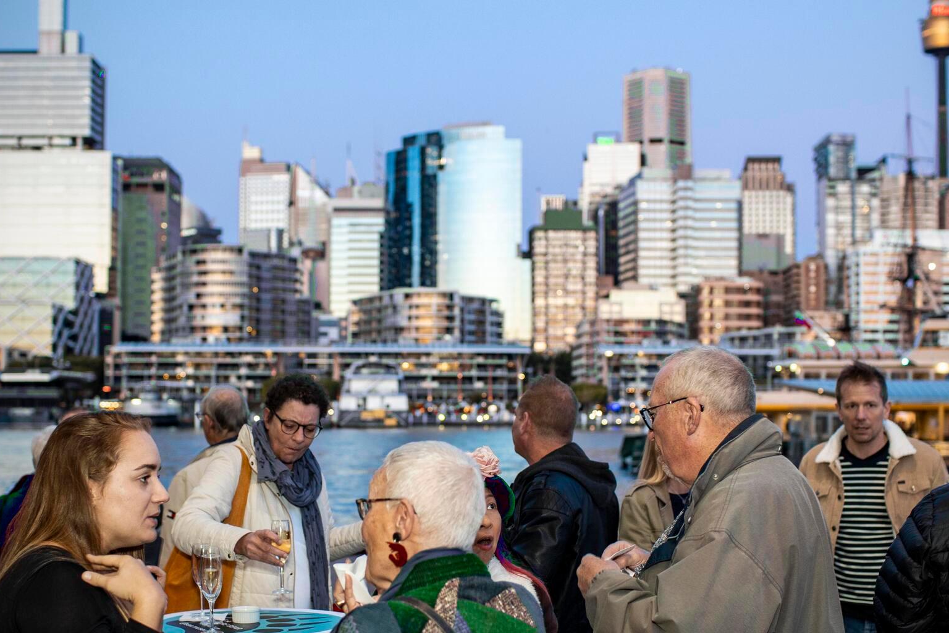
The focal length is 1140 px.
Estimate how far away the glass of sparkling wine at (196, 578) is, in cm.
377.7
